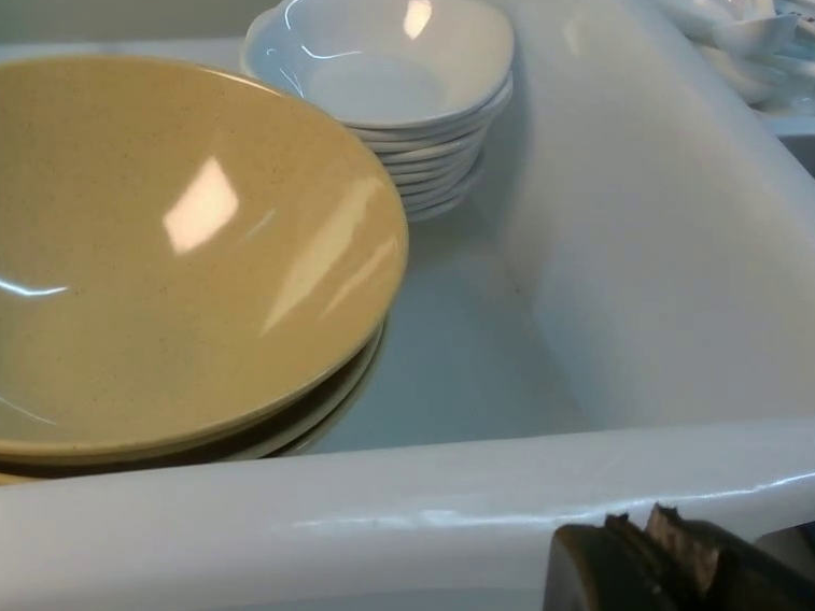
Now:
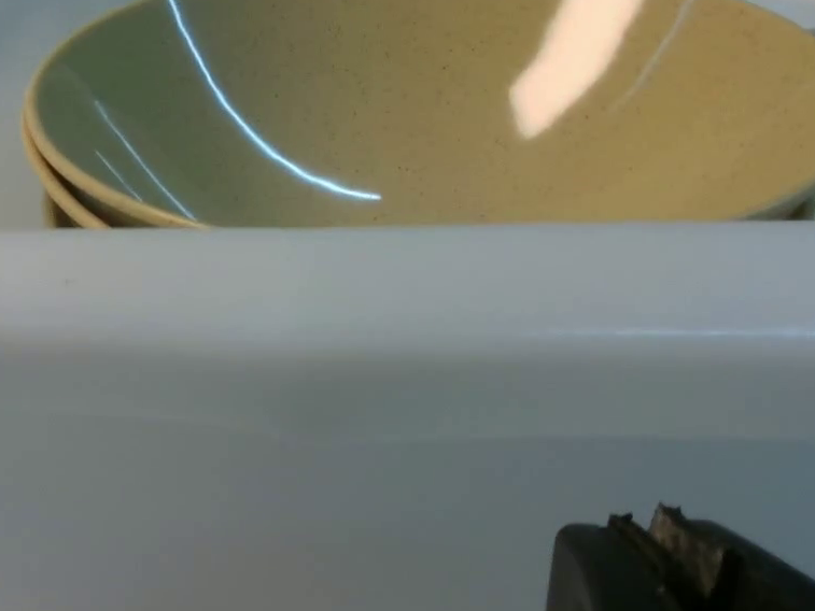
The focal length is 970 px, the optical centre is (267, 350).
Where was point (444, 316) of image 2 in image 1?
[66, 566]
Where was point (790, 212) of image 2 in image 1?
[342, 359]
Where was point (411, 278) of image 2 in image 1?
[47, 534]
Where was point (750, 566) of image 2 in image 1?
on the gripper
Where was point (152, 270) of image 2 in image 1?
out of view
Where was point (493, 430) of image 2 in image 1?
out of view
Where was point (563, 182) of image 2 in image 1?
[223, 261]
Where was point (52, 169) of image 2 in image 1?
out of view
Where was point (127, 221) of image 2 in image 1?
out of view
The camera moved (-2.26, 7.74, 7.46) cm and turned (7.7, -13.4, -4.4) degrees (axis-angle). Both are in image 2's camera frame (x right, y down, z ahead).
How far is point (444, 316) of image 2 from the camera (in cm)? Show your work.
Match in image 1: (66, 566)
Lens distortion: small
Without the rotation = (66, 566) rotated by (-7.7, 13.4, 4.4) degrees = (271, 694)
Disparity in y = 694 - 316 = 378 px
Pixels from centre = 694 - 350 = 344 px
Depth = (focal length * move down - pixels from centre * move ahead) / disparity = (970 * 7.74 - 344 * 7.46) / 378 = (7507.8 - 2566.24) / 378 = 4941.56 / 378 = 13.1 cm
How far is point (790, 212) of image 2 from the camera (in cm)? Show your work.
Match in image 1: (342, 359)
Lens distortion: small
Without the rotation = (342, 359) rotated by (-7.7, 13.4, 4.4) degrees = (575, 510)
Disparity in y = 510 - 212 = 298 px
Pixels from centre = 510 - 350 = 160 px
Depth = (focal length * move down - pixels from centre * move ahead) / disparity = (970 * 7.74 - 160 * 7.46) / 298 = (7507.8 - 1193.6) / 298 = 6314.2 / 298 = 21.2 cm
